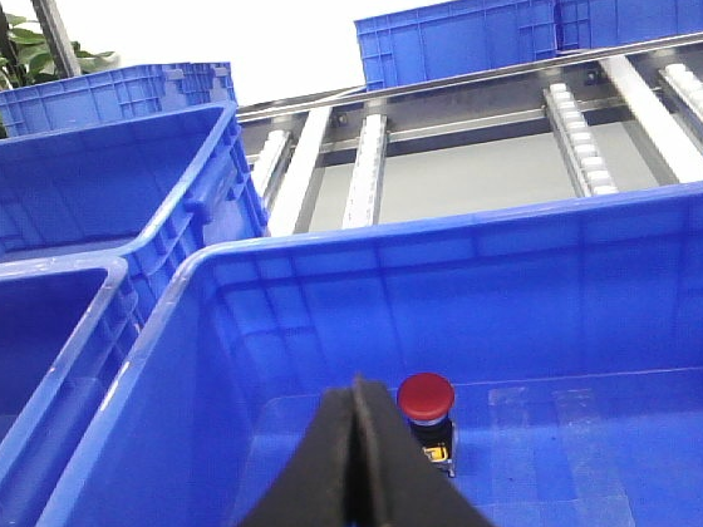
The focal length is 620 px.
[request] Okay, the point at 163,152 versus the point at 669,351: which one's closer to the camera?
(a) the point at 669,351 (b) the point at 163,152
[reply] a
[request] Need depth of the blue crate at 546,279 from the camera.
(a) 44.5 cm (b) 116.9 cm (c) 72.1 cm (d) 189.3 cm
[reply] a
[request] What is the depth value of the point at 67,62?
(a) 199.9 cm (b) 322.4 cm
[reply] a
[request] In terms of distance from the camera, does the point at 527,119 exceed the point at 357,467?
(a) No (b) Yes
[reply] b
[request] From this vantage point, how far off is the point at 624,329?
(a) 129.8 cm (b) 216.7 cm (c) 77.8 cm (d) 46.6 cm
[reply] d
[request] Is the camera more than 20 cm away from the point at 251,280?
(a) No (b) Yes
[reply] b
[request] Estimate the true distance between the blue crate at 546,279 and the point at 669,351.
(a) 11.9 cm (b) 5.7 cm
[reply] a
